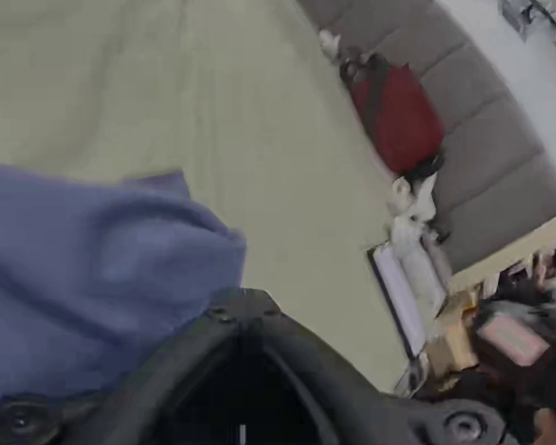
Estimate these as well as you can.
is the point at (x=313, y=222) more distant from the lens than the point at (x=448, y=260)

no

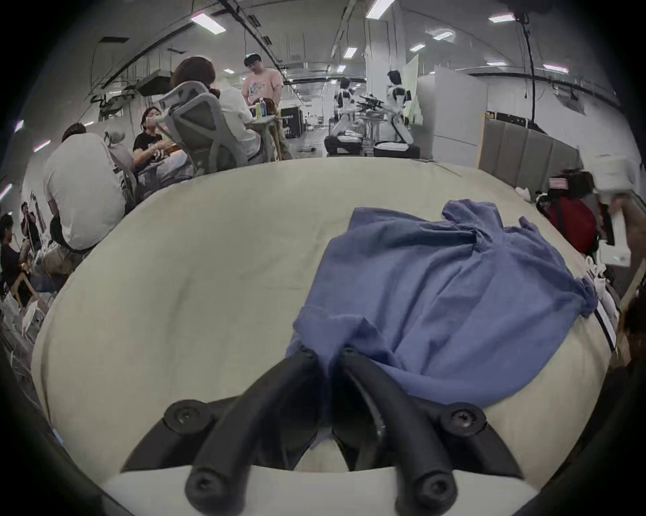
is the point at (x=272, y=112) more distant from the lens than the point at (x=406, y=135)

no

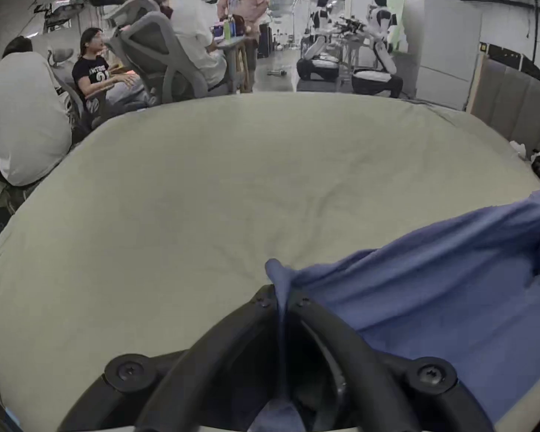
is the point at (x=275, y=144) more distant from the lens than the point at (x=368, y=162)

yes

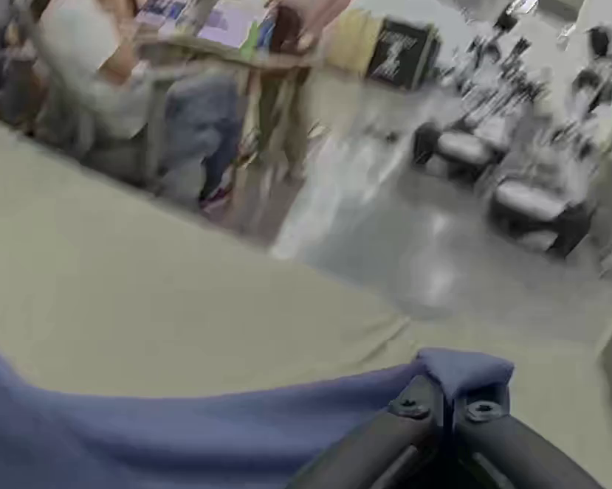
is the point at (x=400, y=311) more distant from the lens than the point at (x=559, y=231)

no

